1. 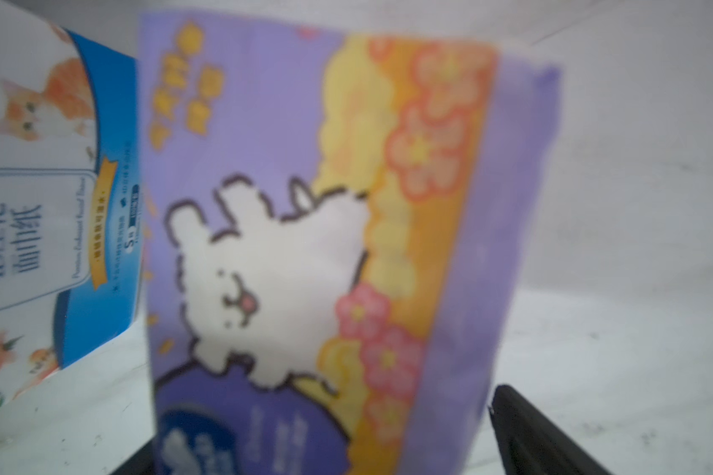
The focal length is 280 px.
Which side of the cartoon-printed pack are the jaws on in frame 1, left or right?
right
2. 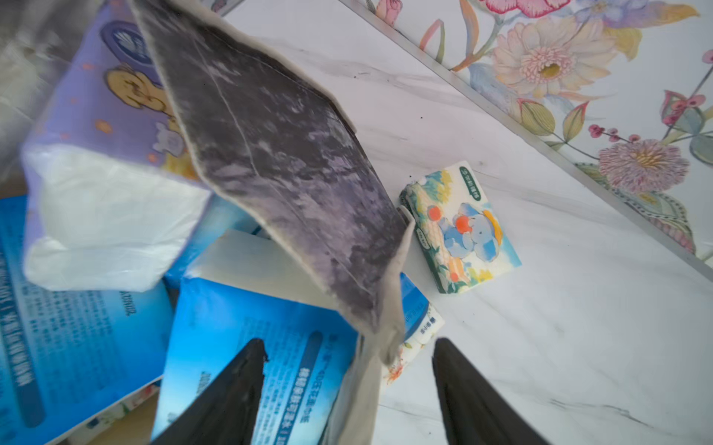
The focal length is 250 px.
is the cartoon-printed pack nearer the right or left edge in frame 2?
right
